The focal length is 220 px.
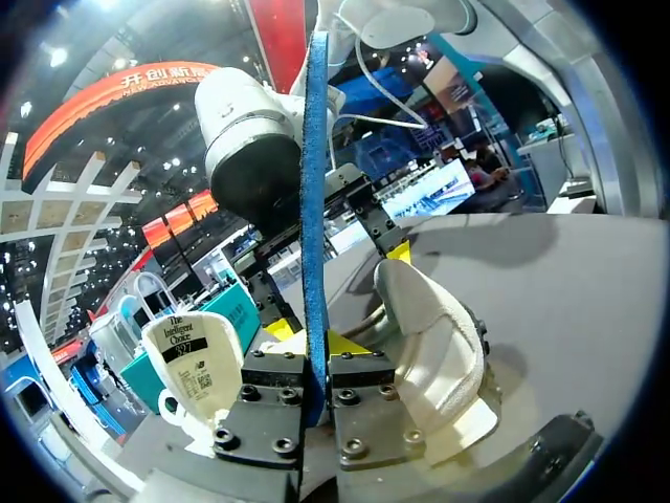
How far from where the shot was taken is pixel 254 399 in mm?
62

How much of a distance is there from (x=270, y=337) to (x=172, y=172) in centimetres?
682.1

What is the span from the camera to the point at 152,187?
4.855 m

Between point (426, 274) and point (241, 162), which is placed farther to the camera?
point (426, 274)

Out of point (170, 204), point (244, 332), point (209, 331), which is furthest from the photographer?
point (170, 204)

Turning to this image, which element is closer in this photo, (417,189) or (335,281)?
(335,281)

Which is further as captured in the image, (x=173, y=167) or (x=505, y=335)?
(x=173, y=167)

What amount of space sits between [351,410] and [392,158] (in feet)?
8.872

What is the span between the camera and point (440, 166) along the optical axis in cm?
231.6

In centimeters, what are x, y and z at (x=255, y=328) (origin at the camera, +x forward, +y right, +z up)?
(57.2, -20.0, -21.7)

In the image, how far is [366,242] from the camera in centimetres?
81.0

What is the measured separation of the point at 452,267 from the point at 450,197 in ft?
8.313

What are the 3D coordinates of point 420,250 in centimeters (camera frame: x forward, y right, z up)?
(43.4, 19.3, 0.0)

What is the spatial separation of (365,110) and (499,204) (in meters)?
1.901

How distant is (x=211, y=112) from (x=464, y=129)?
4.658 m

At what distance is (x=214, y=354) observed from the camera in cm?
12.4

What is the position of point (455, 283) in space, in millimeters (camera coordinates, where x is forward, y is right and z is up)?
(258, 171, -43)

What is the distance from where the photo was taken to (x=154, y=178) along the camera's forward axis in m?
4.677

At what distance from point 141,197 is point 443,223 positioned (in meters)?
7.400

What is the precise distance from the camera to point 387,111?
2.283 meters

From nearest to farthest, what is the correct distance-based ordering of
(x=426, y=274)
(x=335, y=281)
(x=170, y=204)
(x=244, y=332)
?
(x=426, y=274) < (x=244, y=332) < (x=335, y=281) < (x=170, y=204)

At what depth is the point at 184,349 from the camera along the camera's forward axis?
110 mm

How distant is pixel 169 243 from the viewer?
18.439 ft
